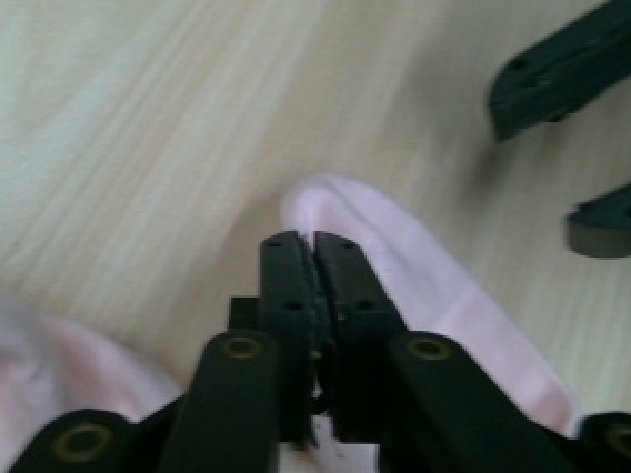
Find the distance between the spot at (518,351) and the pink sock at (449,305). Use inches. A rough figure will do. roughly 1 inch
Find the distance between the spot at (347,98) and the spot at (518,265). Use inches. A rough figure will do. roughly 3 inches
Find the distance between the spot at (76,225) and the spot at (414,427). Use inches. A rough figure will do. roughly 4 inches
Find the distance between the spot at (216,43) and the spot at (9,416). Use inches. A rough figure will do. roughly 4 inches
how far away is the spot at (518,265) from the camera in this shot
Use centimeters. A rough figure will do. That's 16 centimeters.
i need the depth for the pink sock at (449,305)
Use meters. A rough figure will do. It's about 0.13 meters away.
